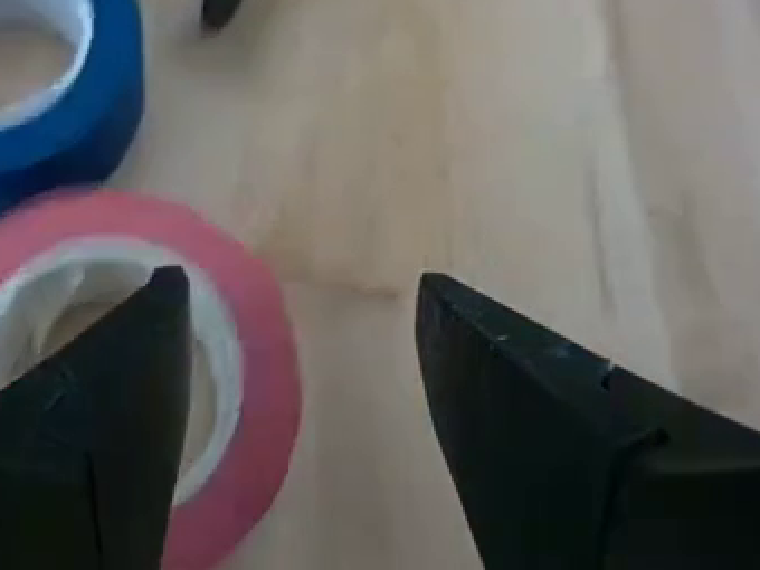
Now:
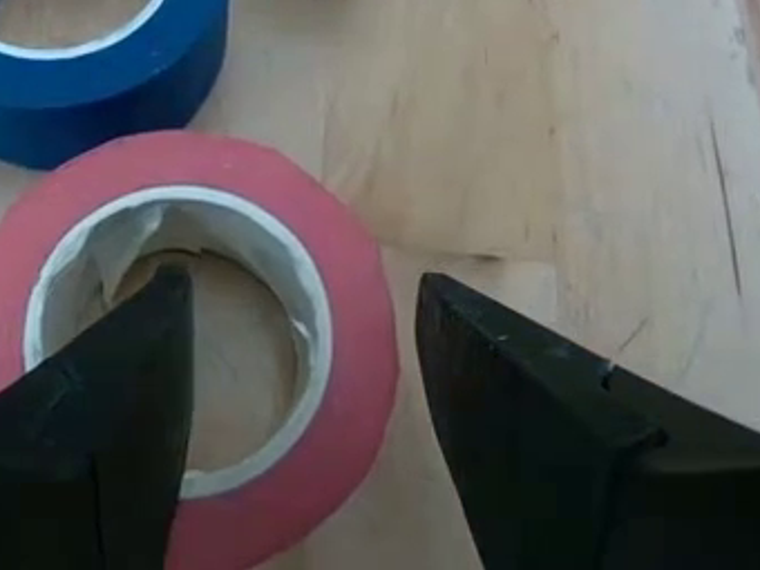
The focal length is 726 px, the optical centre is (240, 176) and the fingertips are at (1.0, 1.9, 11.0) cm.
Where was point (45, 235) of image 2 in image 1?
out of view
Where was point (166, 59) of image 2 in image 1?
[86, 122]
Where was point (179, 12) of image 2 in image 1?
[97, 79]
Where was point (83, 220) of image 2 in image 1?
[12, 277]
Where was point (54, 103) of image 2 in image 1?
out of view
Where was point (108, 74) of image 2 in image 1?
[32, 140]
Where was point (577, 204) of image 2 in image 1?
[467, 236]
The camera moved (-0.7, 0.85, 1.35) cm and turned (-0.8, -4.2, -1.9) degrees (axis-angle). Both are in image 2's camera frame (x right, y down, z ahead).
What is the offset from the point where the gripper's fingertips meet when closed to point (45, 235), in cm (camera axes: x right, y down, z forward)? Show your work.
Match in image 1: out of view, so can't triangulate
Estimated depth ≈ 10.8 cm
Right of the camera = (x − centre x) × depth / focal length = (45 − 240) × 10.8 / 726 = -2.9 cm
Down from the camera = (y − centre y) × depth / focal length = (235 − 176) × 10.8 / 726 = 0.9 cm
From the fingertips = (right, down, depth) − fingertips = (-2.9, 0.9, 10.8) − (1.0, 1.9, 11.0) = (-3.9, -1.0, -0.2) cm
Would closing now pinch that exact spot? maybe
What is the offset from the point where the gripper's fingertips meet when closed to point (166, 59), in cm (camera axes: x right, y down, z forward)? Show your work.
Match in image 1: (86, 122)
Lens distortion: small
Corrected for the turn = (86, 122) rotated by (0.8, 4.2, 1.9) degrees = (143, 108)
Parallax in y = 108 − 59 = 49 px
Pixels from centre = 108 − 176 = -68 px
Depth = (focal length × move down − pixels from centre × move ahead) / parallax = (726 × 0.85 − (-68) × 1.35) / 49 = (617.1 − (-91.8)) / 49 = 708.9 / 49 = 14.5 cm
Right of the camera = (x − centre x) × depth / focal length = (166 − 240) × 14.5 / 726 = -1.5 cm
Down from the camera = (y − centre y) × depth / focal length = (59 − 176) × 14.5 / 726 = -2.3 cm
From the fingertips = (right, down, depth) − fingertips = (-1.5, -2.3, 14.5) − (1.0, 1.9, 11.0) = (-2.5, -4.2, 3.5) cm
Would closing now pinch that exact spot? no
